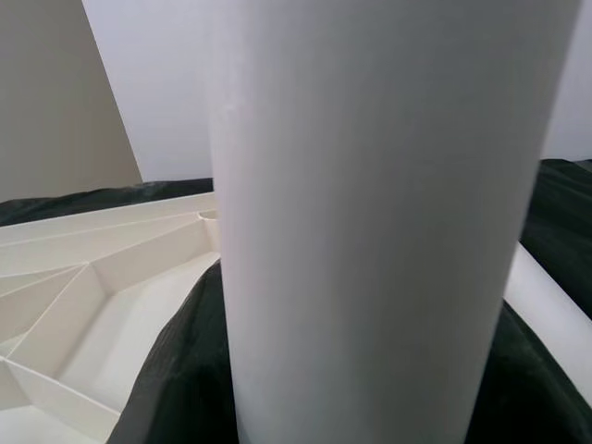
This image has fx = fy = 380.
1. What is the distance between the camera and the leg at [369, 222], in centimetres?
Approximately 5cm.
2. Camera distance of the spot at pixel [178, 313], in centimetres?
7cm from the camera.
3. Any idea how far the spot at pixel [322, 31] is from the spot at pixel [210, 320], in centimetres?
My estimate is 5cm.
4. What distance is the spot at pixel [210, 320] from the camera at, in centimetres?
Around 6cm.
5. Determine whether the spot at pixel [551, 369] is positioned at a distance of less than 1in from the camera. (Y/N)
N
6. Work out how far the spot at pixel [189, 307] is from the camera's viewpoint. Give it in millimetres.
68mm from the camera.
